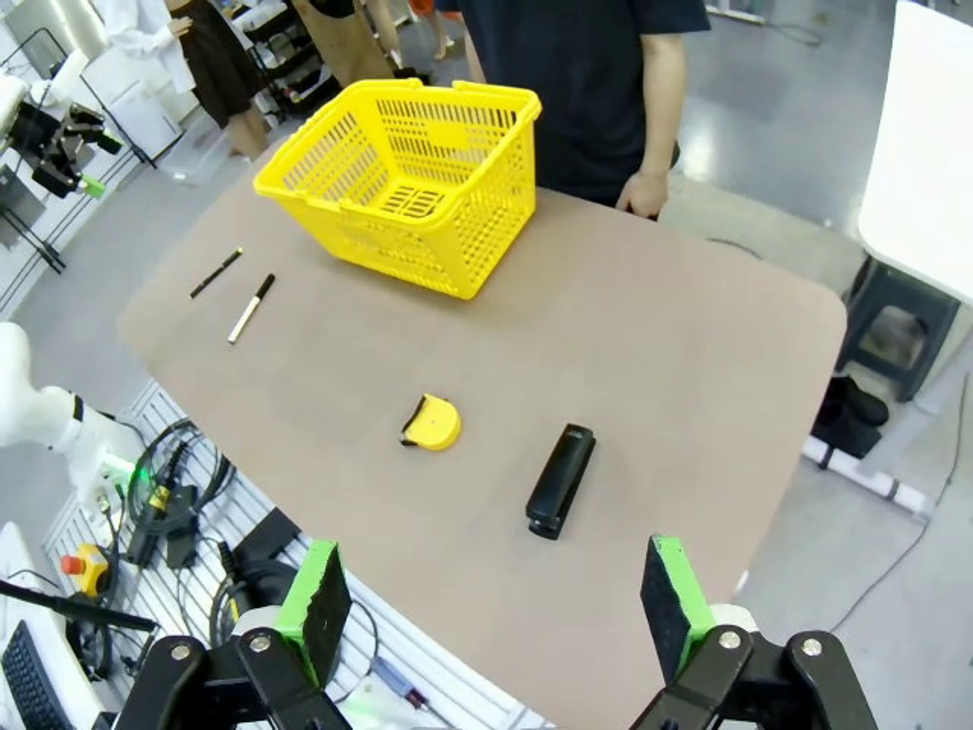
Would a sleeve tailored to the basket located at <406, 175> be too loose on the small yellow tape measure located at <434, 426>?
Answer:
Yes.
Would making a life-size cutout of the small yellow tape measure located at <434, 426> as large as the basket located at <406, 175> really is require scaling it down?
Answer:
No.
